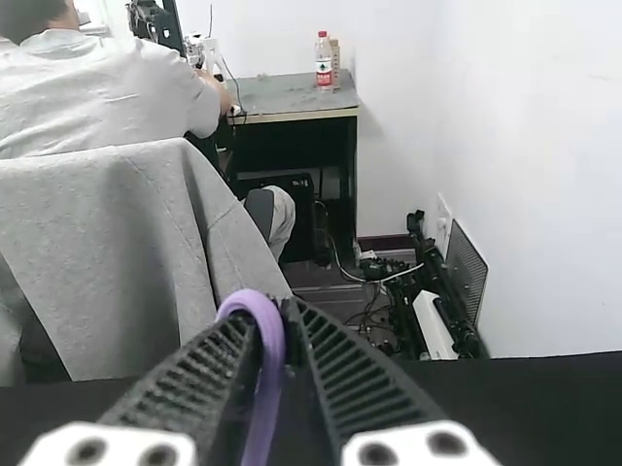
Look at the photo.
- Could you estimate how far point <481, 403> is from the camera?
- 18.1 inches
- which one is more distant point <614, 264> or point <447, 83>
- point <447, 83>
- is point <93, 259> behind point <380, 298> depth-wise
- no
- What distance separates point <614, 264> from point <447, 83>?
- 35.1 inches
